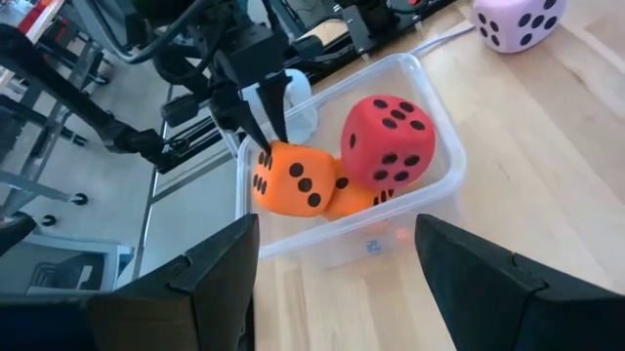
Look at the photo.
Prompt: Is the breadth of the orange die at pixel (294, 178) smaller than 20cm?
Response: yes

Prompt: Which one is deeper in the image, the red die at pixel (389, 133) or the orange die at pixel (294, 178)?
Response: The orange die, I'd say.

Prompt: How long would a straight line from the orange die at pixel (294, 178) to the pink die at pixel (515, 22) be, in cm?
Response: Best guess: 34.7cm.

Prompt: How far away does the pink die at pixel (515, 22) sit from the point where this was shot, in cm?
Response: Close to 40.6cm.

